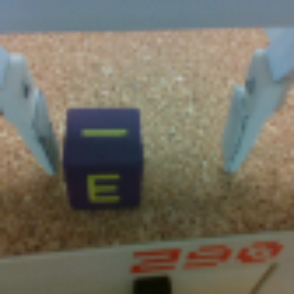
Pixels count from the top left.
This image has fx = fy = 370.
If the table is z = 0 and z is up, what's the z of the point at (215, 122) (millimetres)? 0
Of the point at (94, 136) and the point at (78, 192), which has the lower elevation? point at (78, 192)
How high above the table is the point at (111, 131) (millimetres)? 36
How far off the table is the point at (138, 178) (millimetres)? 25
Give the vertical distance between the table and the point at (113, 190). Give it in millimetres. 16
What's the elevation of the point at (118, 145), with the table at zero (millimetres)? 36
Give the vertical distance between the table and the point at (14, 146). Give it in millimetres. 0
